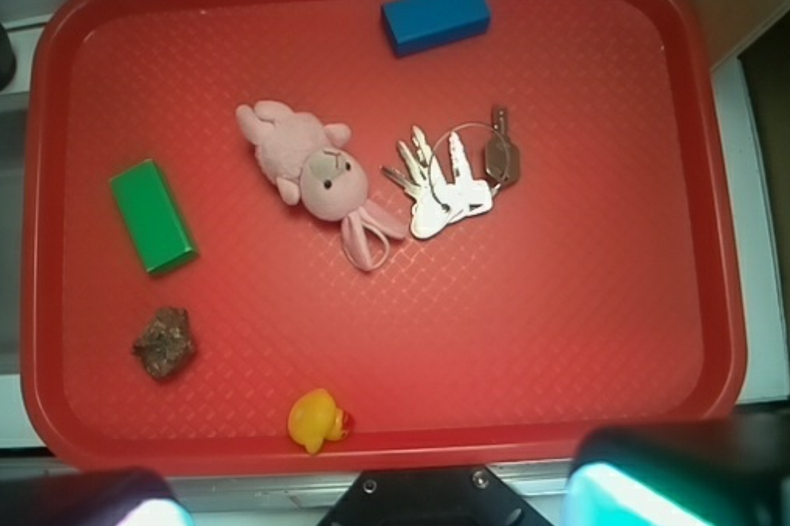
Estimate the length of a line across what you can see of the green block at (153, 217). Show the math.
Real size ≈ 3.0 cm
Opposite edges: (128, 229), (177, 207)
Apparent size = √((177 - 128)² + (229 - 207)²) = 54 px
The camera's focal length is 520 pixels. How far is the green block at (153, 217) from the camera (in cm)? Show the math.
Depth = focal length × real size / apparent size = 520 × 3.0 / 54 = 28.9 cm
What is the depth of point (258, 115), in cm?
27.0
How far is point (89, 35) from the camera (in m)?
0.304
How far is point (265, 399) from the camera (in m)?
0.285
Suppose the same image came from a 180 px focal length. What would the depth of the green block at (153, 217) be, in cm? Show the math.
Depth = focal length × real size / apparent size = 180 × 3.0 / 54 = 10.0 cm
